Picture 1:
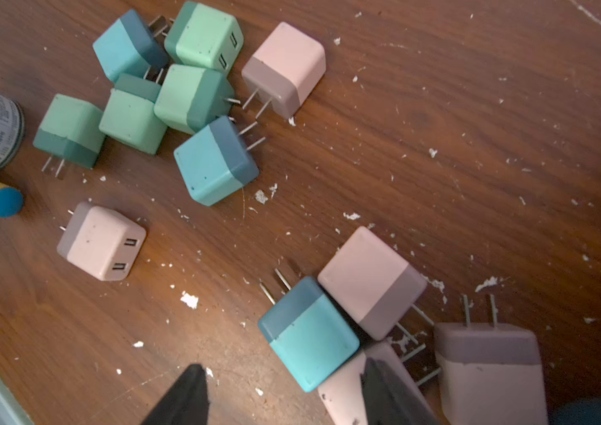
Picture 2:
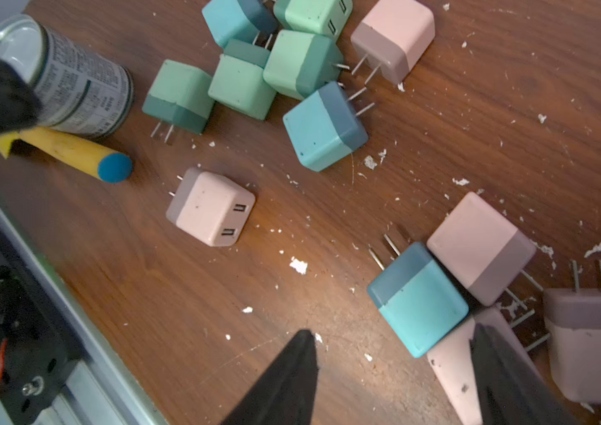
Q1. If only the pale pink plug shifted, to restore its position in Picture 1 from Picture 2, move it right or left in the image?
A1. left

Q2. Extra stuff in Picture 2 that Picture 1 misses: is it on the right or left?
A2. left

